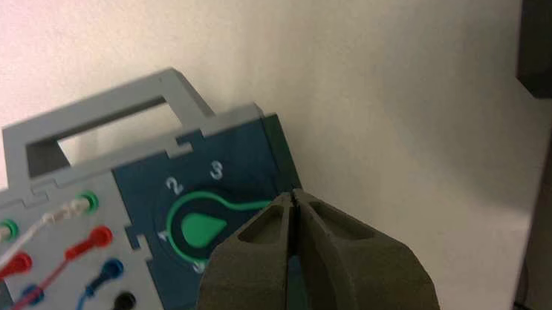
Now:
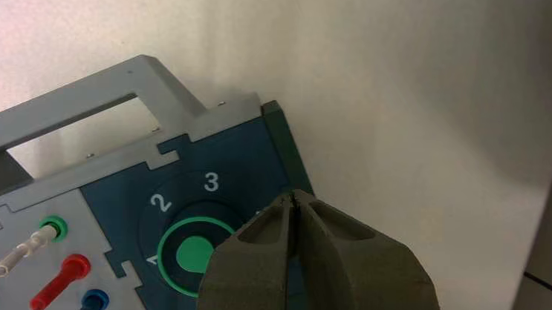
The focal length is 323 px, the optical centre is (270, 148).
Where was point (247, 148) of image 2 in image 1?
[247, 144]
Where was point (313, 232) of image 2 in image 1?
on the gripper
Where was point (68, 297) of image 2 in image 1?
[92, 262]
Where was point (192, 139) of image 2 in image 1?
[204, 133]
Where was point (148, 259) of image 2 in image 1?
[160, 235]
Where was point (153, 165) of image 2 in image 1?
[172, 154]
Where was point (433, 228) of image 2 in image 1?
[422, 244]
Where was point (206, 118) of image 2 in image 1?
[216, 119]
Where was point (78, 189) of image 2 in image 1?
[110, 171]
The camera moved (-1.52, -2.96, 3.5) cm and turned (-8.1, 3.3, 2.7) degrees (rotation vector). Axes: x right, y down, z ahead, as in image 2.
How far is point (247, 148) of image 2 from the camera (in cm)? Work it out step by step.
Match in image 1: (247, 144)
Lens distortion: small
Without the rotation = (247, 144) rotated by (8.1, -3.3, -2.7) degrees = (227, 99)
Parallax in y = 99 − 148 = -49 px
Pixels from centre = 99 − 148 = -49 px
Depth = (focal length × move down − pixels from centre × move ahead) / parallax = (323 × (-2.96) − (-49) × 3.5) / (-49) = (-956.08 − (-171.5)) / (-49) = -784.58 / (-49) = 16.0 cm
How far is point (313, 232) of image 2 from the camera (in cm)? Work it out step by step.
Match in image 1: it moves with the camera, so can't triangulate
Estimated depth ≈ 10.4 cm
